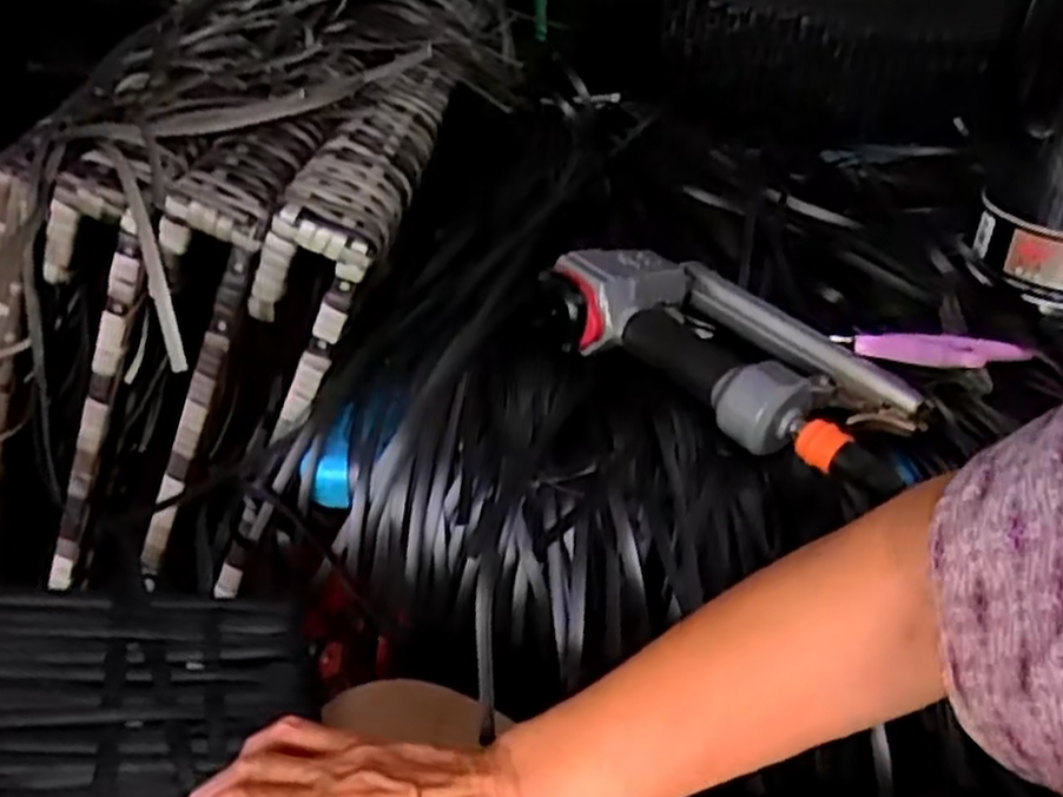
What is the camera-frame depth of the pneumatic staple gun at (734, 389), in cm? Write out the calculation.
Edges: (572, 284), (887, 467)
Real size across the line of sight ≈ 24.0 cm
Apparent size = √((887 − 572)² + (467 − 284)²) = 364 px
Focal length ≈ 900 px
Depth = focal length × real size / apparent size = 900 × 24.0 / 364 = 59.3 cm
